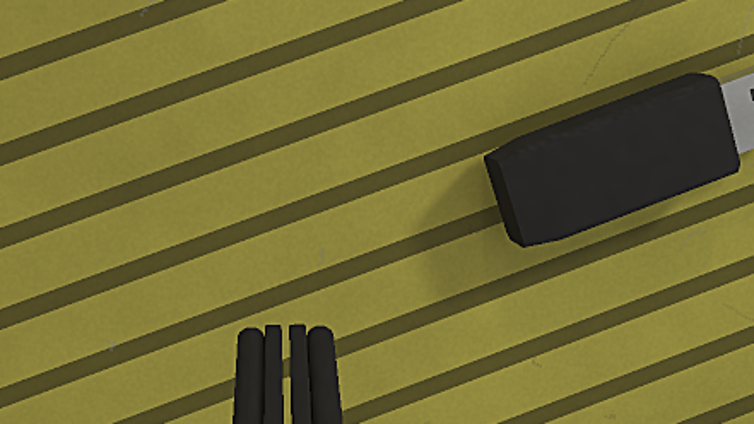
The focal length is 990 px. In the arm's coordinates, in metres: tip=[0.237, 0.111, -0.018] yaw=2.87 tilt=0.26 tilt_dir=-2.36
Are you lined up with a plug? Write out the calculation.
Plug: pixel (636, 151)
Where the gripper would land: (252, 280)
Offset right in the image ~ 0.061 m
Offset up in the image ~ 0.020 m
Image right, in the arm's axes = (cos(yaw), sin(yaw)) = (cos(2.87), sin(2.87)) = (-0.963, 0.268)
Image up, in the arm's axes = (-sin(yaw), cos(yaw)) = (-0.268, -0.963)
Move = offset right * image right + offset up * image up = 0.061 * (-0.963, 0.268) + 0.020 * (-0.268, -0.963) = (-0.064, -0.003) m
New position = tip + move = (0.237, 0.111) + (-0.064, -0.003) = (0.173, 0.108) m
Length of the move = sqrt((-0.064)**2 + (-0.003)**2) = 0.064 m
Lined up (within 0.02 m)? 0.064 >= 0.02, so no
